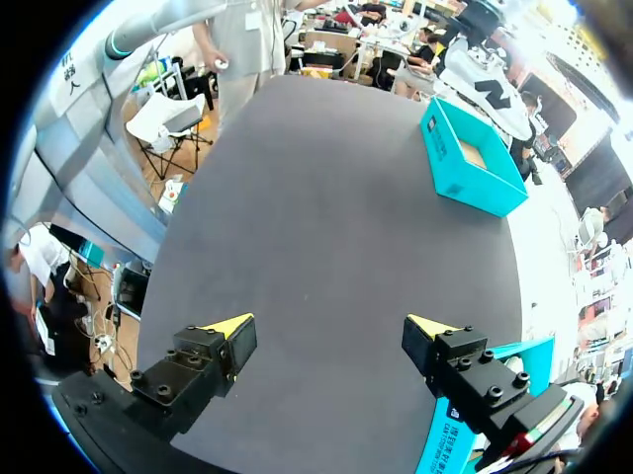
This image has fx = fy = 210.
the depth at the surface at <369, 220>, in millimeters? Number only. 443
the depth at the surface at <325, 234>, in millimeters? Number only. 417
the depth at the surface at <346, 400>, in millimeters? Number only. 293
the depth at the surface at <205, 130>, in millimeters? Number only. 1512
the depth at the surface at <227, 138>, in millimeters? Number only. 500
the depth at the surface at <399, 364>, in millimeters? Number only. 329
